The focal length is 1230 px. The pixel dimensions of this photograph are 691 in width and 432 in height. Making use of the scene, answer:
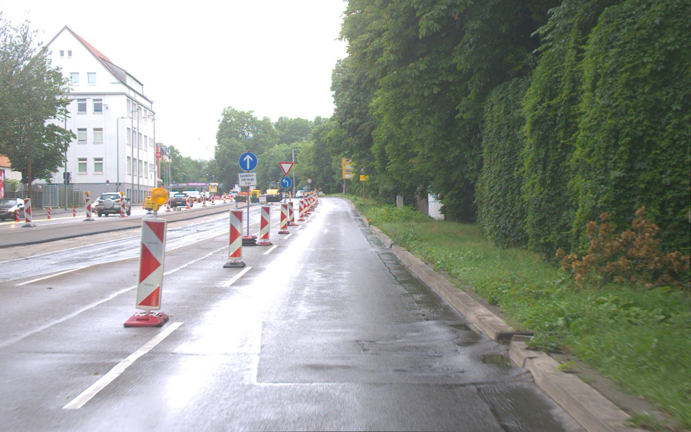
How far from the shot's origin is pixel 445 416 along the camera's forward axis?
8.65 meters

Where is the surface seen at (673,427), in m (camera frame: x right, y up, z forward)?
(1.93, -1.25, 7.20)

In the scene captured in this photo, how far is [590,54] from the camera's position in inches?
821

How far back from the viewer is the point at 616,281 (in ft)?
54.0

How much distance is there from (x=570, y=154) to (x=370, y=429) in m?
15.2

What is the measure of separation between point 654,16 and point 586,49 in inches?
112

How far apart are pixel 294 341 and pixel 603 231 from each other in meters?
7.24

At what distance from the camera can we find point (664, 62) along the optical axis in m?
17.7

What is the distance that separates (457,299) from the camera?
59.6ft

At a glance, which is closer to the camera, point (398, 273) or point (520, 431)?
point (520, 431)

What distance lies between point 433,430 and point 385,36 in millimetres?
28626

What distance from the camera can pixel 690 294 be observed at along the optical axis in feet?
48.7

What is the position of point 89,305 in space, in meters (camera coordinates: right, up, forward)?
(-3.48, -1.28, 16.95)

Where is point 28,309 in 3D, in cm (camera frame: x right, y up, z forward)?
(-419, -130, 1640)

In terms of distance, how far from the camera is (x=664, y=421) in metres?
7.39

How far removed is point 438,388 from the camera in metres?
9.90

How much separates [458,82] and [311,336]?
21.7 metres

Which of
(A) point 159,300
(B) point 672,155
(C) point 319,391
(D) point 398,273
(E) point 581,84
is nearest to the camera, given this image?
(C) point 319,391

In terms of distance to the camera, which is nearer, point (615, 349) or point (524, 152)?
point (615, 349)

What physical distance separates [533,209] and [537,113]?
5.86 m

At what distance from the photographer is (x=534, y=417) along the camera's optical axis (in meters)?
8.60

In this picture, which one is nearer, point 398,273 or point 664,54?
point 664,54

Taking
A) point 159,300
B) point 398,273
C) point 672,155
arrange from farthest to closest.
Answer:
point 398,273 → point 672,155 → point 159,300
